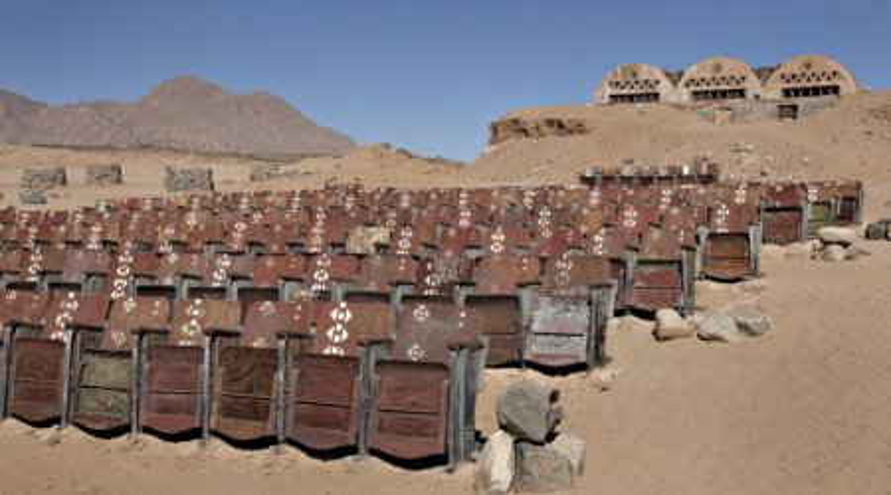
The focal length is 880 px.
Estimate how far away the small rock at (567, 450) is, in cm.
661.7
